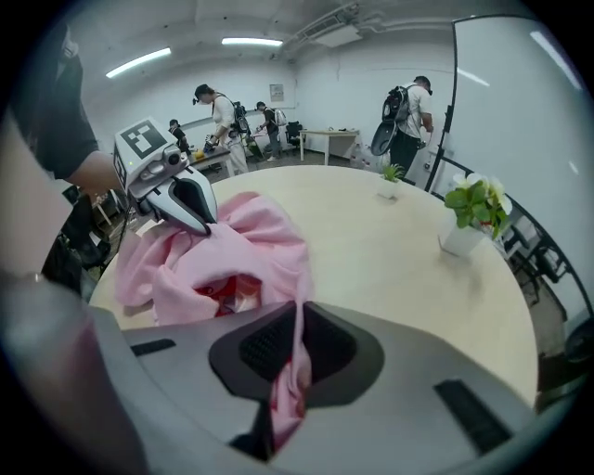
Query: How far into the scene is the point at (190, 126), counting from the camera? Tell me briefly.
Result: Depth: 255.2 centimeters.
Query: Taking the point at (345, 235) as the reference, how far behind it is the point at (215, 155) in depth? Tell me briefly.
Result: 81.7 centimeters more distance.
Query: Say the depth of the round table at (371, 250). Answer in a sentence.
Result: It's 20.4 centimeters away.
